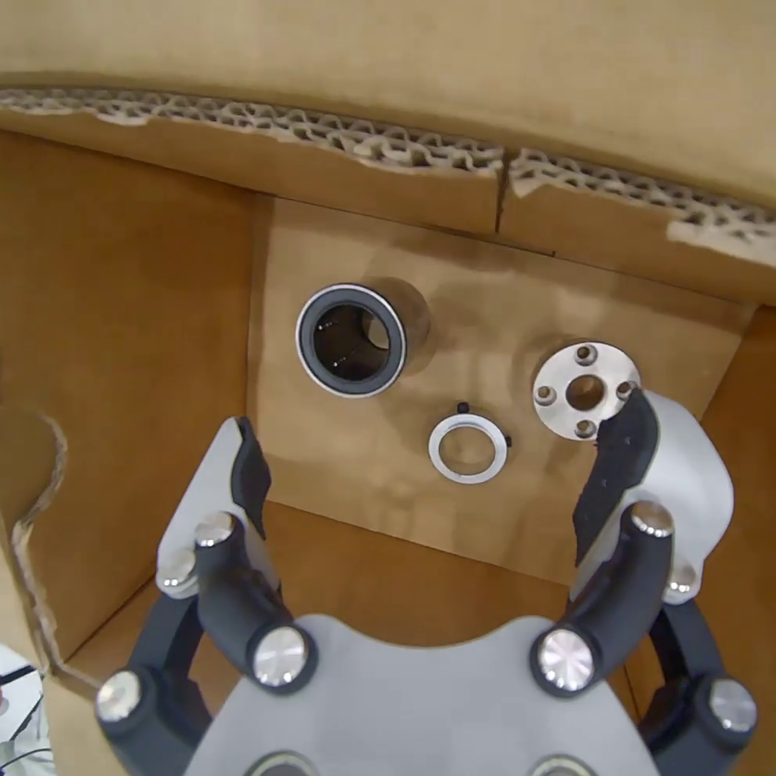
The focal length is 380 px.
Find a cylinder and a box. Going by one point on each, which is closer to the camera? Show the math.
Cylinder: at (358, 337), depth ≈ 21.2 cm
Box: at (142, 249), depth ≈ 15.2 cm
Depths: 15.2 < 21.2
Answer: box
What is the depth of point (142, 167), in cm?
14.0
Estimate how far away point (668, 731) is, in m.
0.06
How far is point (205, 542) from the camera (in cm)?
7.4
